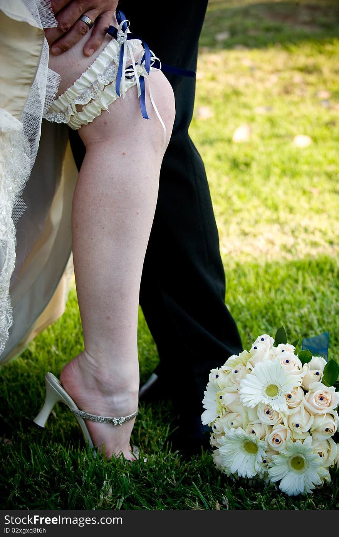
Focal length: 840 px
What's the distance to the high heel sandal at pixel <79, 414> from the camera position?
Maybe 124.1 centimetres.
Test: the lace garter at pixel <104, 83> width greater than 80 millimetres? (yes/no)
Yes.
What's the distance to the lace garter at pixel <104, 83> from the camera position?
Estimated at 113.7 centimetres.
